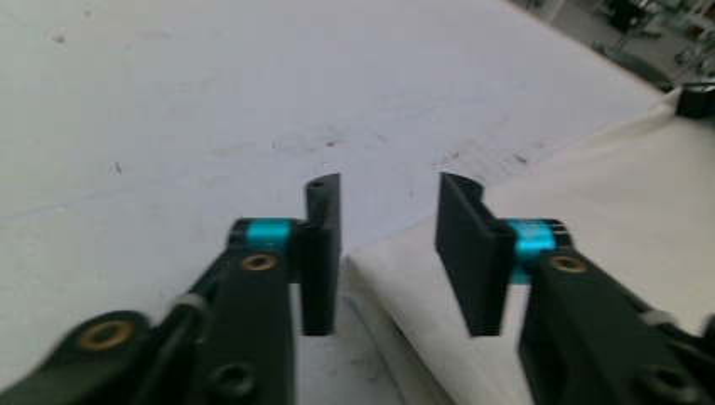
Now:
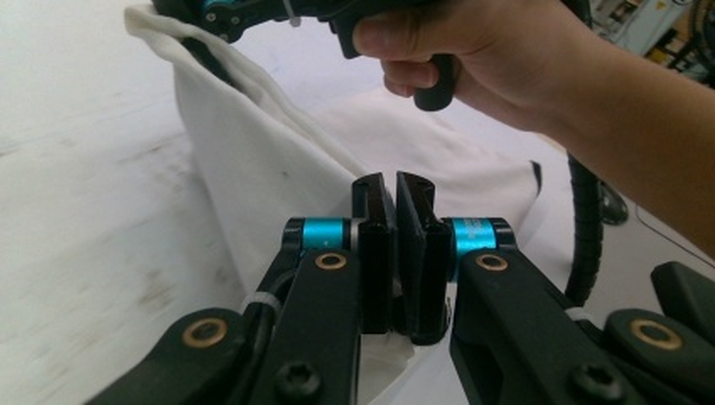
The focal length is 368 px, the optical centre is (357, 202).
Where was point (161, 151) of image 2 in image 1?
[469, 154]
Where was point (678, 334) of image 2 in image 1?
on the gripper
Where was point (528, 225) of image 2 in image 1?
out of view
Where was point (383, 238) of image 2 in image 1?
on the gripper
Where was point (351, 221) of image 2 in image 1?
on the gripper
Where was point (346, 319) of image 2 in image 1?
on the gripper
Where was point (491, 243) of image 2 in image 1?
on the gripper
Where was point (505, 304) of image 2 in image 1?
on the gripper
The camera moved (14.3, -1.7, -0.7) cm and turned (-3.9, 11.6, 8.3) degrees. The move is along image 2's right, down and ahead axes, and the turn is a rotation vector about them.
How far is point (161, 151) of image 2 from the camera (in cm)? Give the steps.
Match in image 1: (469, 154)
Lens distortion: small
With the camera's turn undone = (469, 154) rotated by (3.9, -11.6, -8.3) degrees = (383, 121)
Shift in x = 383 - 161 = 222 px
Pixels from centre = 383 - 357 = 26 px
Depth = (focal length · move right - pixels from centre · move ahead) / shift = (368 · 14.3 - 26 · (-0.7)) / 222 = (5262.4 - (-18.2)) / 222 = 5280.6 / 222 = 23.8 cm
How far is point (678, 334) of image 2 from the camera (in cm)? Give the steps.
Match in image 1: it moves with the camera, so can't triangulate
Estimated depth ≈ 5.7 cm
